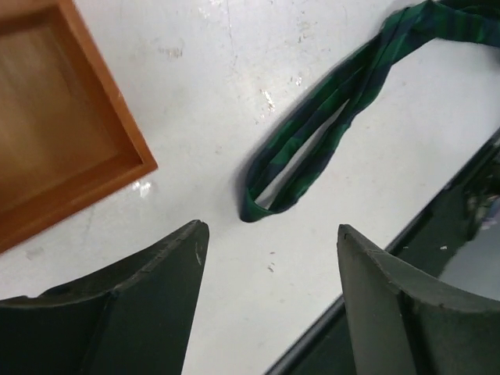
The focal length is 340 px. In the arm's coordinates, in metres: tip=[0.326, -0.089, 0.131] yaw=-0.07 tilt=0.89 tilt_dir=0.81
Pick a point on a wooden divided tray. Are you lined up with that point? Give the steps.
Wooden divided tray: pixel (51, 150)
Going straight down, the gripper lands at: (169, 181)
Offset right in the image ≈ -0.070 m
Offset up in the image ≈ 0.028 m
Image right, in the arm's axes = (cos(yaw), sin(yaw)) = (cos(-0.07), sin(-0.07)) = (0.998, -0.070)
Image up, in the arm's axes = (-sin(yaw), cos(yaw)) = (0.070, 0.998)
Move = offset right × image right + offset up × image up = -0.070 × (0.998, -0.070) + 0.028 × (0.070, 0.998) = (-0.068, 0.033) m
New position = tip + move = (0.326, -0.089) + (-0.068, 0.033) = (0.258, -0.056) m
Distance to move = √((-0.068)² + 0.033²) = 0.076 m
Lined up (within 0.02 m)? 0.076 ≥ 0.02, so no
